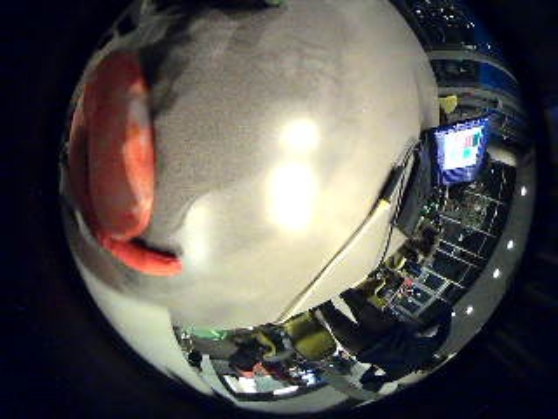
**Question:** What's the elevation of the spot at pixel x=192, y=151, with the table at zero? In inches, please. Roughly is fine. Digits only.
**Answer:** 0

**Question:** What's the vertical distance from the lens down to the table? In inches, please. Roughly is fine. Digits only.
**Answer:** 3

